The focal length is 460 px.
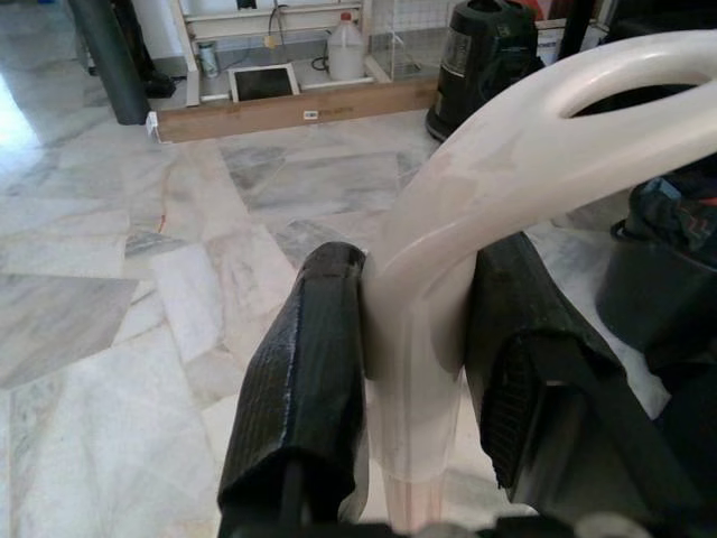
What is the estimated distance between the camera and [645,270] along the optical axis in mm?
837

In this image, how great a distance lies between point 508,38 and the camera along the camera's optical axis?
47.64 inches

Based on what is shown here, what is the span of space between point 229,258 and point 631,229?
882mm

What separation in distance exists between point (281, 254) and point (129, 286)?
360 millimetres

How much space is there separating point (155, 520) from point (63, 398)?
12.58 inches

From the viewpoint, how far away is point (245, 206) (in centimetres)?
126.7

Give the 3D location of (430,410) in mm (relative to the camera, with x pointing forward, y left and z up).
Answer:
(91, -14, -30)

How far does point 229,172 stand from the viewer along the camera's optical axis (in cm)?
139.9

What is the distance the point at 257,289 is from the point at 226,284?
0.249 feet

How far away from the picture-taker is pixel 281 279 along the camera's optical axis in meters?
1.065

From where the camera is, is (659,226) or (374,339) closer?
(374,339)

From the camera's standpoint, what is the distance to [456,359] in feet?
0.268

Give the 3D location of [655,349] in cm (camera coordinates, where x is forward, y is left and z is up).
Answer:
(87.8, -57.7, -17.0)

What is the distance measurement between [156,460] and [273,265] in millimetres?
488

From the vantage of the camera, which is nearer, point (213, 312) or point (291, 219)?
point (213, 312)

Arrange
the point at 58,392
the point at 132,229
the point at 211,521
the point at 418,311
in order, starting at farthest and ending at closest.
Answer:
1. the point at 132,229
2. the point at 58,392
3. the point at 211,521
4. the point at 418,311

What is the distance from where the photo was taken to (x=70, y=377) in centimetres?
88.5

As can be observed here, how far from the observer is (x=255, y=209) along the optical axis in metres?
1.262

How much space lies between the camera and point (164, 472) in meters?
0.754

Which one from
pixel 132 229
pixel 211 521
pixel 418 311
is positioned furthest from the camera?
pixel 132 229

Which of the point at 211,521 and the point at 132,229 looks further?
the point at 132,229

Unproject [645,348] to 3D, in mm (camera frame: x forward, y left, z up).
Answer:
(894, -567, -171)

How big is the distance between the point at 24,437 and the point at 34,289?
38.8cm
